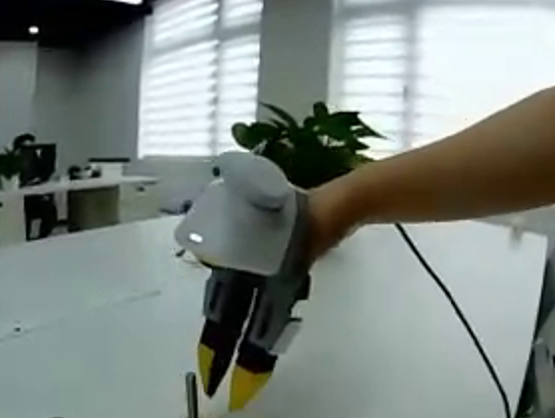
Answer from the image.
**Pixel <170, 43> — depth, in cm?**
About 412.5 cm.

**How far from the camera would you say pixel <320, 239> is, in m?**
About 0.311 m.

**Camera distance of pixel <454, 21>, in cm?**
About 232.0 cm.

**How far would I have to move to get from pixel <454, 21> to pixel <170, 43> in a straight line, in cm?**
About 288.4 cm.

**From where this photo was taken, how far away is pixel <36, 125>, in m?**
About 4.764 m.

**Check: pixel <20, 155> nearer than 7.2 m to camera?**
Yep.

